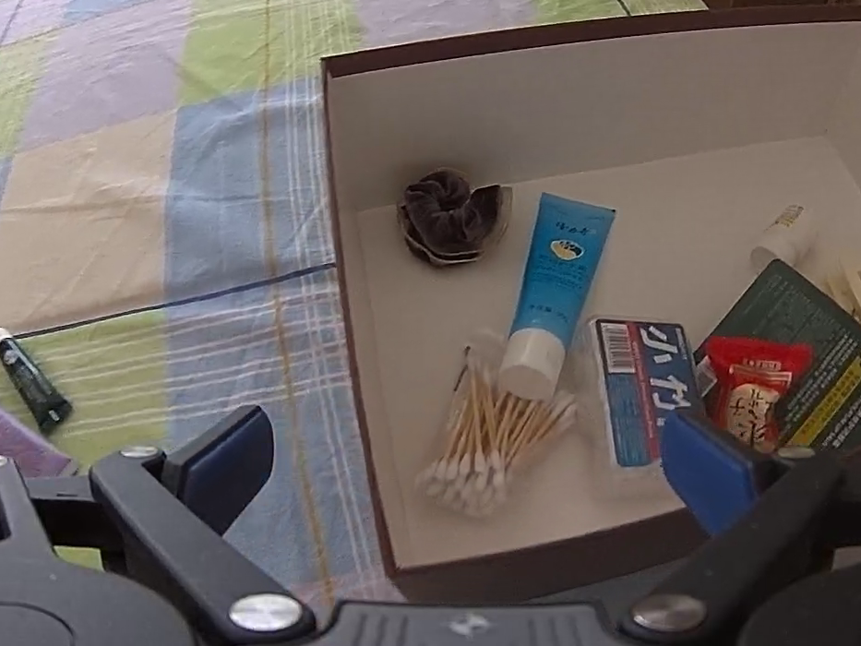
Query: If you stuck a marker halfway between the blue tube at (567, 245) and the dark green packet at (854, 395), which side of the marker would the dark green packet at (854, 395) be on, right or left?
Result: right
Query: If a robot mixed up left and right and fetched what it thought was the right one of the blue tube at (567, 245) and the dark green packet at (854, 395) in this image, which would it bring, the dark green packet at (854, 395) or the blue tube at (567, 245)?
Result: the blue tube
